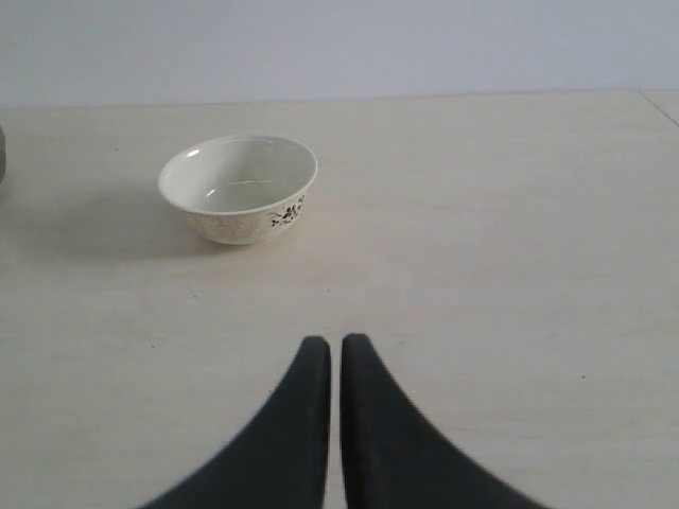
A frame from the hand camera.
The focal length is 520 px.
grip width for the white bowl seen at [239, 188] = 11.0 cm
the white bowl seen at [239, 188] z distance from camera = 47.2 cm
